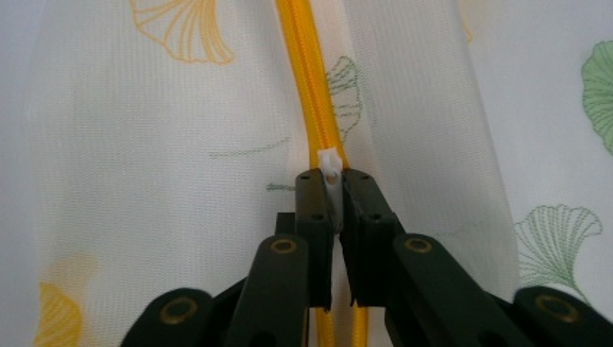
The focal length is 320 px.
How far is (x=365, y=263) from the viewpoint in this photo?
73mm

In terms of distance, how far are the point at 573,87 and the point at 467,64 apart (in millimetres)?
57

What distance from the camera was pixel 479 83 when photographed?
0.444ft

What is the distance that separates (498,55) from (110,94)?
0.160 metres

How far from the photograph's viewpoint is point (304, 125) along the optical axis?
10.1 cm

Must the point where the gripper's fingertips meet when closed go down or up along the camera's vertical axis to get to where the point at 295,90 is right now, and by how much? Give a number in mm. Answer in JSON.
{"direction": "up", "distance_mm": 33}

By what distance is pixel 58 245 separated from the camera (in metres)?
0.104

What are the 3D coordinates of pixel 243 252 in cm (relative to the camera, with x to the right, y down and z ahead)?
(-2.2, 2.8, 11.0)

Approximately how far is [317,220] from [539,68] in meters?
0.138

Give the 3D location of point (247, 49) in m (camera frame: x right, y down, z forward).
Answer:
(-0.022, -0.047, 0.119)

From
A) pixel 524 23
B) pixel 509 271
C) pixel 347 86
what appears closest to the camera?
pixel 509 271

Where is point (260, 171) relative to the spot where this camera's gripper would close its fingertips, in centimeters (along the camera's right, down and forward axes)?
(-2.5, -0.7, 0.3)

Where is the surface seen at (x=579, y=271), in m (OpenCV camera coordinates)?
(0.110, 0.040, 0.126)

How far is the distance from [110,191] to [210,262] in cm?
4.2

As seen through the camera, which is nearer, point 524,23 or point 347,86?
point 347,86

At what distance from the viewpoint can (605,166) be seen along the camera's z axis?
0.137 m

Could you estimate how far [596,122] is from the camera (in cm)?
14.2

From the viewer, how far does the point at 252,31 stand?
0.119 m

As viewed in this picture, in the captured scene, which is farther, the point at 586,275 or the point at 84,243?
the point at 586,275

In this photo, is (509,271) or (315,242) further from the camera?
(509,271)

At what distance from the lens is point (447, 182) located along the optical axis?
0.321 feet

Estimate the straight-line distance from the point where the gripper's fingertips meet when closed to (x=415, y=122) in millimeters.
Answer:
43

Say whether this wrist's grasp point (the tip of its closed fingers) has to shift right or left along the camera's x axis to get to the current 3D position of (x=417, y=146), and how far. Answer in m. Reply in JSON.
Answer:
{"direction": "right", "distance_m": 0.030}

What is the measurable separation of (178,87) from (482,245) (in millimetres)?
117

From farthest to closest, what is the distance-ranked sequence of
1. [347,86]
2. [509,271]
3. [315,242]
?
[347,86], [509,271], [315,242]

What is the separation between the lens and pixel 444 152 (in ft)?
0.354

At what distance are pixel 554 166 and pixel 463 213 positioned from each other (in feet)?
0.221
